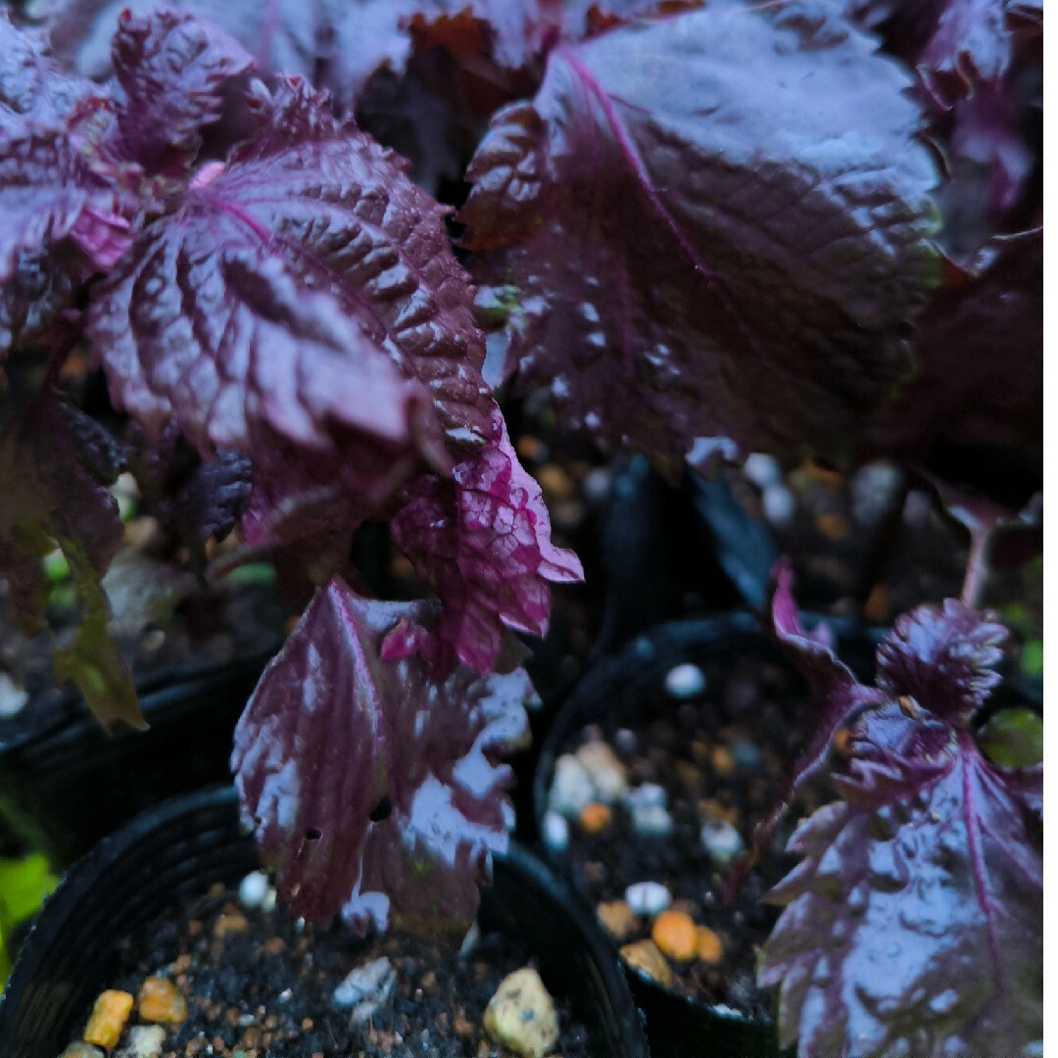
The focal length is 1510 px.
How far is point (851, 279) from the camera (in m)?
0.257
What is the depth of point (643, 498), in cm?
39.0
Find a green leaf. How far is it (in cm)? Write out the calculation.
Position in the image: (97, 655)
Edges: (72, 547), (113, 725)
Size in pixels = √((113 − 72)² + (725 − 547)²) = 183 px
Real size ≈ 3.2 cm
Distance from the camera = focal length × real size ÷ size in pixels = 1510 × 3.2 ÷ 183 = 26.4 cm
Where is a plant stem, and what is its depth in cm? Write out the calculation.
Position in the image: (977, 568)
Edges: (970, 608), (983, 529)
Size in pixels = √((983 − 970)² + (608 − 529)²) = 80 px
Real size ≈ 1.5 cm
Distance from the camera = focal length × real size ÷ size in pixels = 1510 × 1.5 ÷ 80 = 28.3 cm
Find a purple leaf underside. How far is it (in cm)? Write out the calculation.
Position in the image: (375, 768)
Edges: (331, 581), (413, 927)
Size in pixels = √((413 − 331)² + (927 − 581)²) = 356 px
Real size ≈ 5.8 cm
Distance from the camera = focal length × real size ÷ size in pixels = 1510 × 5.8 ÷ 356 = 24.6 cm
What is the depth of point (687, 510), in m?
0.397
